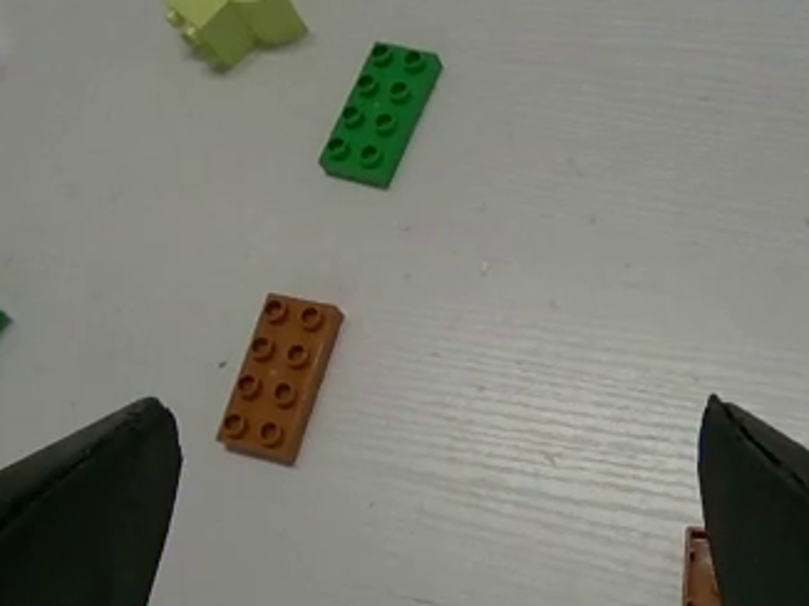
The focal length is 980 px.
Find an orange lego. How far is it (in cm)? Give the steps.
Location: (264, 420)
Opposite edges: (253, 456), (306, 301)
Size in the image = sqrt((306 - 253)**2 + (456 - 301)**2) = 164 px
Real size ~ 6.4 cm
Depth = focal length * real size / size in the image = 980 * 6.4 / 164 = 38.2 cm
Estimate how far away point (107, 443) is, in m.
0.122
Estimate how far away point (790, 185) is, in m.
0.374
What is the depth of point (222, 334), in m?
0.405
